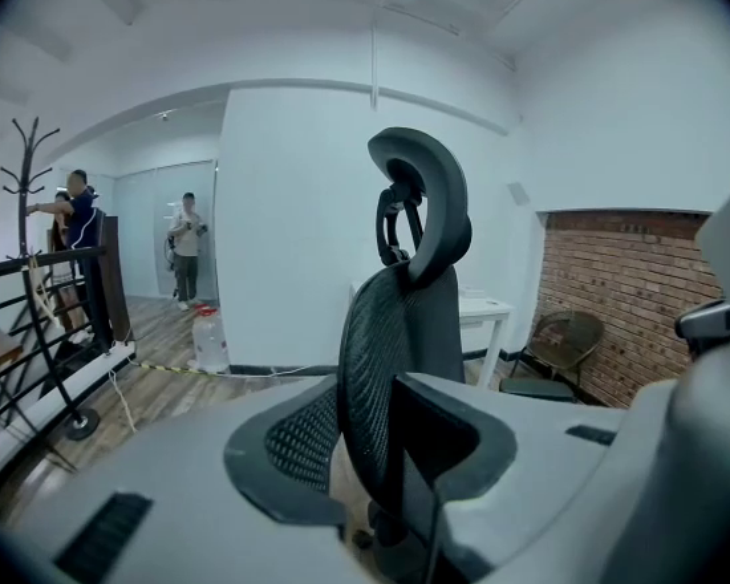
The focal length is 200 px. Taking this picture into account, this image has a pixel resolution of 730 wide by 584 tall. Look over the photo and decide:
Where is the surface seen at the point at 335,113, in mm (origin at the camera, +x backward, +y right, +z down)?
(-1036, -199, -1182)

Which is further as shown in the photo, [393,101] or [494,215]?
[494,215]

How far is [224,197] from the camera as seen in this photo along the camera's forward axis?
1.057 meters

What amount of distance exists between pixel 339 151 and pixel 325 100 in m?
0.406

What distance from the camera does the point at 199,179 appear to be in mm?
2387

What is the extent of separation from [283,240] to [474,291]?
4.048 ft

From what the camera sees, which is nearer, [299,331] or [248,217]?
[248,217]

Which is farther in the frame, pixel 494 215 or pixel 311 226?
pixel 494 215

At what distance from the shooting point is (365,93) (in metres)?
1.023

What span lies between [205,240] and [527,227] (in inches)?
165.78

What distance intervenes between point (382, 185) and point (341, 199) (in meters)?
0.297

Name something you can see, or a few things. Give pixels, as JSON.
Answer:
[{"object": "brick wall", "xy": [621, 278]}]

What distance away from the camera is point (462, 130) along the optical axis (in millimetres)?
1209

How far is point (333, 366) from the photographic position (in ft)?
4.995

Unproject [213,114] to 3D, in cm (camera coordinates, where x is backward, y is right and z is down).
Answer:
(-205.4, -248.0, -282.6)

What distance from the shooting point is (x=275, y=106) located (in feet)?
3.107

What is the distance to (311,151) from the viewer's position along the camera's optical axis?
1.087 m

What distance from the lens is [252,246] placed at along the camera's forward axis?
3.868ft
